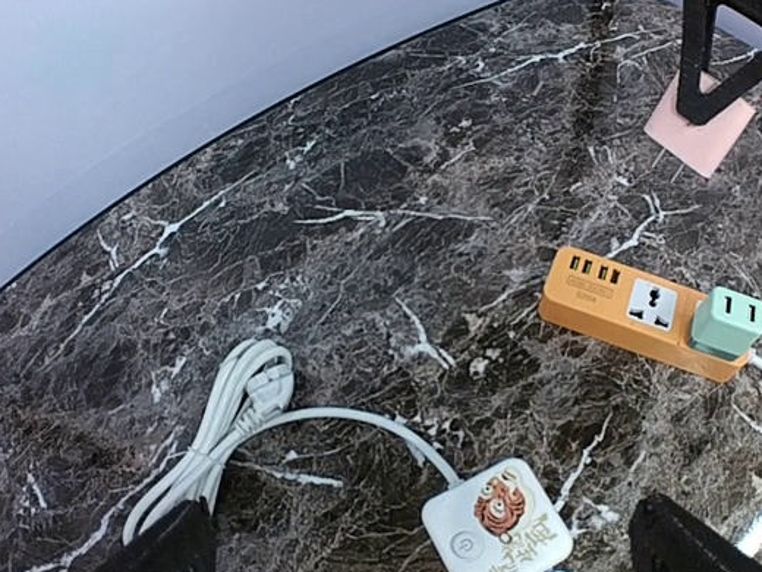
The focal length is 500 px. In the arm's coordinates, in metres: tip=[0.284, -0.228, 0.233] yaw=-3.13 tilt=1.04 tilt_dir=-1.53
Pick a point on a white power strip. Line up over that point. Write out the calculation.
White power strip: pixel (498, 525)
Where the gripper would land: (446, 558)
Error right in the picture ≈ 0.024 m
Error up in the picture ≈ 0.014 m
Picture right, in the arm's axes = (cos(yaw), sin(yaw)) = (cos(-3.13), sin(-3.13)) = (-1.000, -0.012)
Picture up, in the arm's axes = (-sin(yaw), cos(yaw)) = (0.012, -1.000)
Move = error right · picture right + error up · picture up = 0.024 · (-1.000, -0.012) + 0.014 · (0.012, -1.000) = (-0.024, -0.014) m
Target = tip + move = (0.284, -0.228) + (-0.024, -0.014) = (0.260, -0.242) m
Length of the move = √((-0.024)² + (-0.014)²) = 0.028 m
Lined up before the move (within 0.02 m)? 0.028 ≥ 0.02, so no
